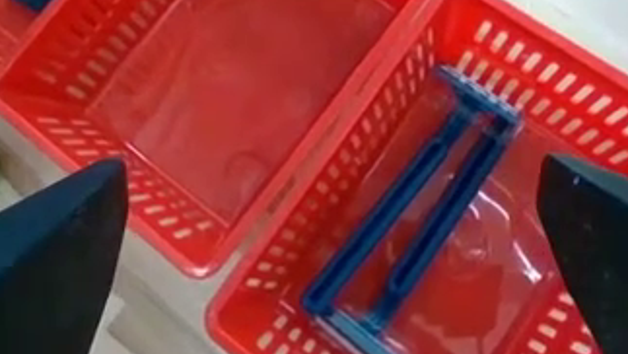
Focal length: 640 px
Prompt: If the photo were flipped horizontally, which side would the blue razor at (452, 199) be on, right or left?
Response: left

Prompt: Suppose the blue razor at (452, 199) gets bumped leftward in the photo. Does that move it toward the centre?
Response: yes

